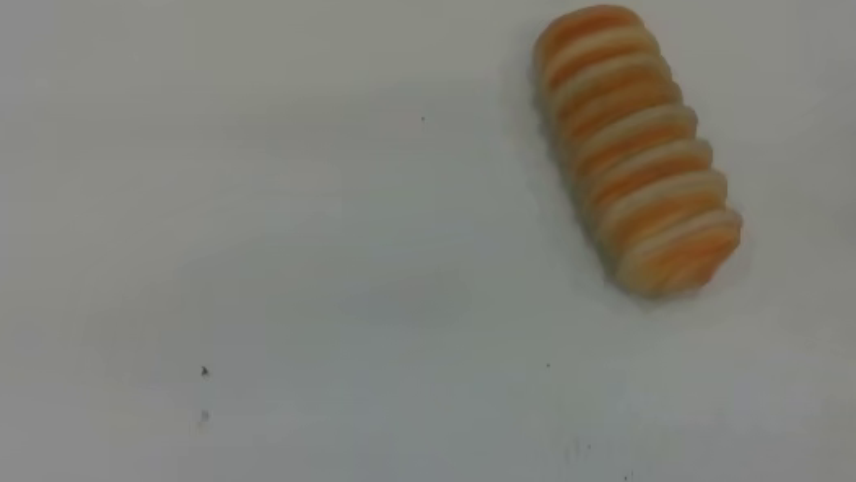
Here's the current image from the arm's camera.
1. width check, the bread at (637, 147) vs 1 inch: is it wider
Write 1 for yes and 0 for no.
1
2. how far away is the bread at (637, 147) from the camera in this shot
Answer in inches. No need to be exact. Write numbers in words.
Eighteen inches.
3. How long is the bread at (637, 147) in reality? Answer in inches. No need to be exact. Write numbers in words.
Six inches.
